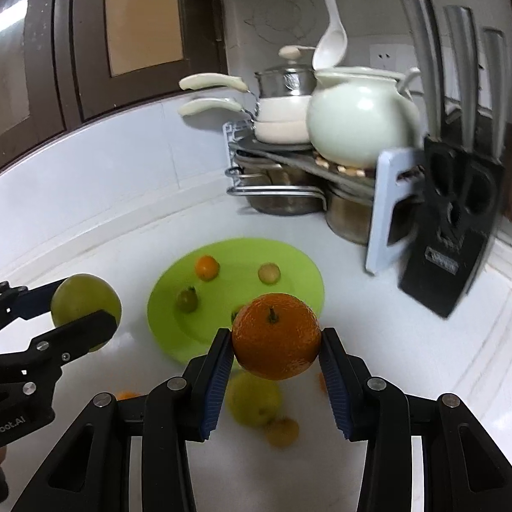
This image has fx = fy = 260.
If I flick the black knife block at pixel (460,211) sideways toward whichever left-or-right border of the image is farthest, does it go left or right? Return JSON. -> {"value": "left"}
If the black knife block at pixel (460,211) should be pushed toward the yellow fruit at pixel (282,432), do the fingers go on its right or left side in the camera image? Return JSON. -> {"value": "right"}
